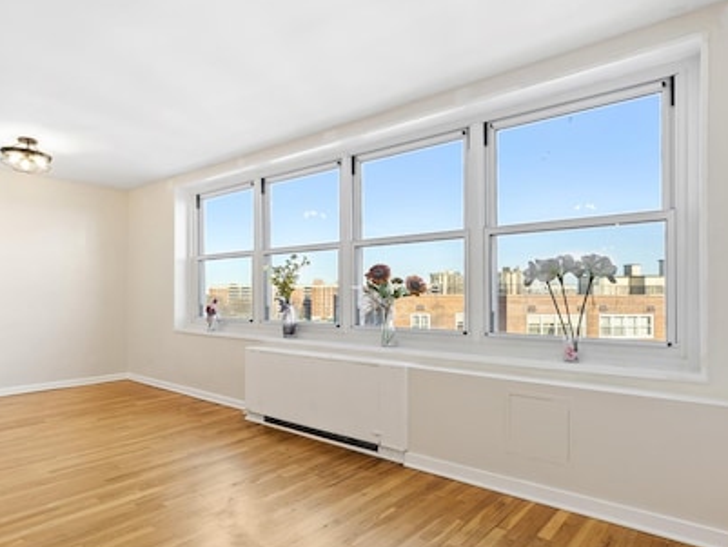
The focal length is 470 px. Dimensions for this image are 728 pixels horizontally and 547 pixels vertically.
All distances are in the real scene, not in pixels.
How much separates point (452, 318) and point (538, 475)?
1.24 meters

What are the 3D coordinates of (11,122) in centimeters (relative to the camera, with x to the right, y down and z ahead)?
(-305, -130, 380)

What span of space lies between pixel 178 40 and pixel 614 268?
2978 mm

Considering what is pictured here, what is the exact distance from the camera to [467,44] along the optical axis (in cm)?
290

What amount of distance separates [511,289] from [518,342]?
376mm

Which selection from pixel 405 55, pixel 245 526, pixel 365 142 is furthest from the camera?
pixel 365 142

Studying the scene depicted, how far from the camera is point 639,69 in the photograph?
119 inches

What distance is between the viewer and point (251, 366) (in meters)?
4.38

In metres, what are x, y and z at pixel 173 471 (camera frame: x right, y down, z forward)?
(-1.34, 1.38, 3.09)

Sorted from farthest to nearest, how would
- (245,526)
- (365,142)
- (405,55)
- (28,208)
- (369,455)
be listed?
1. (28,208)
2. (365,142)
3. (369,455)
4. (405,55)
5. (245,526)

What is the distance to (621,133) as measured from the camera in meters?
3.15

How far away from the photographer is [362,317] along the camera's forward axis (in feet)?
14.1

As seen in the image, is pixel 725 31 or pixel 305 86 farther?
pixel 305 86

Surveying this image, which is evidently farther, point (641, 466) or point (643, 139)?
point (643, 139)

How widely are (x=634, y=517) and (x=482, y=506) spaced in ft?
2.51

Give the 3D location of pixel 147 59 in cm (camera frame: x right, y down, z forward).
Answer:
(-138, -135, 289)

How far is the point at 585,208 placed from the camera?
321 centimetres

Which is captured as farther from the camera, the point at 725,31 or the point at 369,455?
the point at 369,455

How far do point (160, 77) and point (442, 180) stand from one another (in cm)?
223

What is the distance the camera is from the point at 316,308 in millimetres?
4651

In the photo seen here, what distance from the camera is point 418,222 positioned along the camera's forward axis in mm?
3957

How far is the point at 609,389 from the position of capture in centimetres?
273

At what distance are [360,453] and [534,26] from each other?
3.05m
